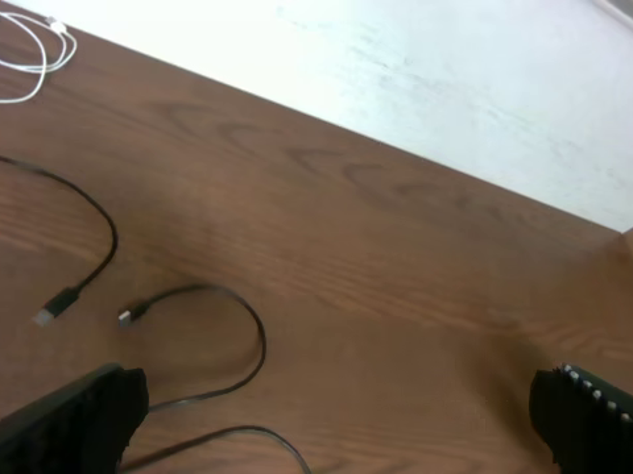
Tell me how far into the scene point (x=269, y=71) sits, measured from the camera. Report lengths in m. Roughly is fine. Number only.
0.67
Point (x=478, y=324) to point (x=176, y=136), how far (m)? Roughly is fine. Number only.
0.52
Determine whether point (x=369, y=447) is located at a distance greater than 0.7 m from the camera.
no
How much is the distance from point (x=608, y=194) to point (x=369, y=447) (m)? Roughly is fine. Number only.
0.80
